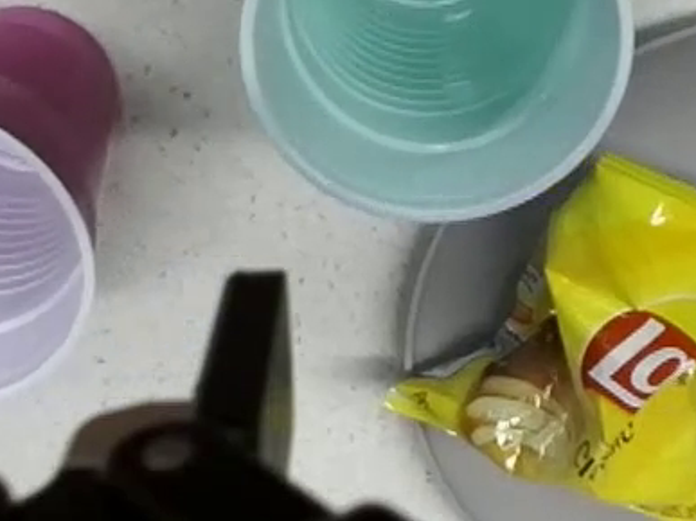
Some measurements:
Prompt: Checking: how far is the yellow snack bag at (662, 344) from my camera right now (centimetres)?
Response: The yellow snack bag at (662, 344) sits about 39.3 centimetres away.

Prompt: I'd like the distance from the camera to the green cup at (434, 22). Answer in centimetres.
Response: Depth: 41.0 centimetres.

Prompt: distance camera the spot at pixel (633, 351)
Answer in centimetres.
Response: The spot at pixel (633, 351) sits about 39.4 centimetres away.

Prompt: What's the range from the camera to the spot at pixel (569, 362) (centimetres)?
Response: About 40.8 centimetres.

Prompt: distance camera the spot at pixel (322, 383)
Answer in centimetres.
Response: Roughly 50.0 centimetres.

Prompt: Tell me the distance between the yellow snack bag at (662, 344) and the green cup at (434, 22). Answer in centimetres.
Response: Best guess: 12.2 centimetres.

Prompt: Find the depth of the spot at pixel (371, 56). Answer in centimetres.
Response: Depth: 38.0 centimetres.

